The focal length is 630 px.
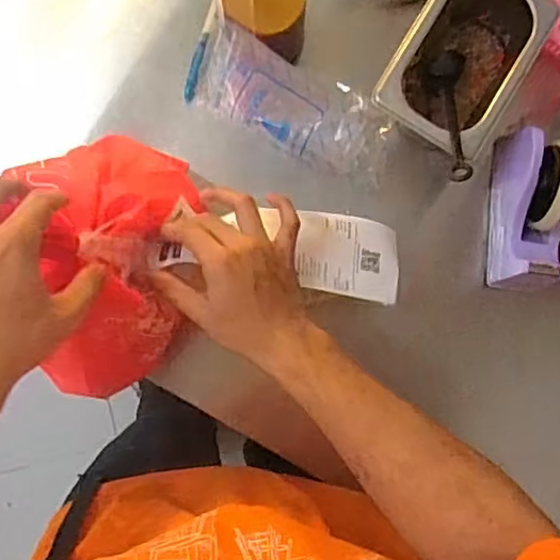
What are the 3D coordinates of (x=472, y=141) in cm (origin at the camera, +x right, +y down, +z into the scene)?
(17.9, -12.8, 56.9)

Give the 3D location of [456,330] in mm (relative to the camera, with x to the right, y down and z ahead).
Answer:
(196, 56, 672)

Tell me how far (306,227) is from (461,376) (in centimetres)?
25.4

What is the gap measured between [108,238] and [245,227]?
10.1cm

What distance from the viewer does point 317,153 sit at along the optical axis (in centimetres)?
61.1

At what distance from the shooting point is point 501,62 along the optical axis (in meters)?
0.63

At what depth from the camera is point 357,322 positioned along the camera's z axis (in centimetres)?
72.2

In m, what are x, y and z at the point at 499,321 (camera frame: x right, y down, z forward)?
(0.236, 0.045, 0.643)

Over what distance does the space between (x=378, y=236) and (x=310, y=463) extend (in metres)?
0.25

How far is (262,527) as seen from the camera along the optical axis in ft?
1.34

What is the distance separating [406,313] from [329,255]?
0.583ft

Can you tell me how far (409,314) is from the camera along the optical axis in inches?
27.52

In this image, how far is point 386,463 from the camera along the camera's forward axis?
1.423 ft

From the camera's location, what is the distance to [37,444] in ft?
4.47

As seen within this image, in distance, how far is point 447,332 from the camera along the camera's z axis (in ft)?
2.22

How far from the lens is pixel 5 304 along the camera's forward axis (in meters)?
0.39

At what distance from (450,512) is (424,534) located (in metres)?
0.03
